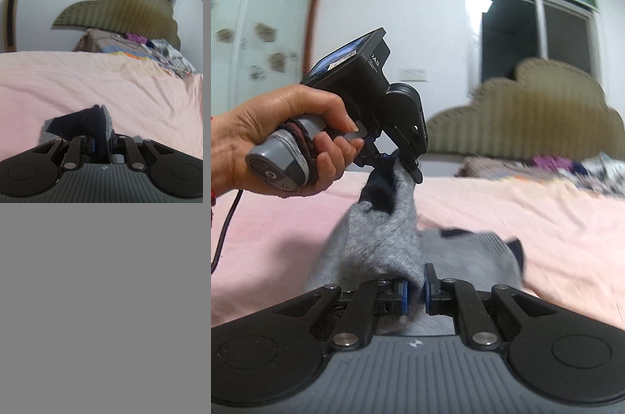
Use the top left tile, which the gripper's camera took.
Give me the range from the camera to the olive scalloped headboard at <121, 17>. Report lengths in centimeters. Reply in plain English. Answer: The olive scalloped headboard at <121, 17> lies at roughly 106.2 centimeters from the camera.
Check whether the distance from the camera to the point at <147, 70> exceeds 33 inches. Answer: No.
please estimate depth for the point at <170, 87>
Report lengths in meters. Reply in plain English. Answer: The point at <170, 87> has a depth from the camera of 0.505 meters.
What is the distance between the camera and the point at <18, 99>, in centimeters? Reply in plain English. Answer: Seen from the camera, the point at <18, 99> lies at a depth of 25.7 centimeters.
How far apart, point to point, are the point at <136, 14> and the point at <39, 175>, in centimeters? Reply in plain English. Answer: Between the point at <136, 14> and the point at <39, 175>, the distance is 154.2 centimeters.
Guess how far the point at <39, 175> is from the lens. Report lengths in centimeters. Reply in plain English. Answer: From the viewpoint of this photo, the point at <39, 175> is 4.8 centimeters away.
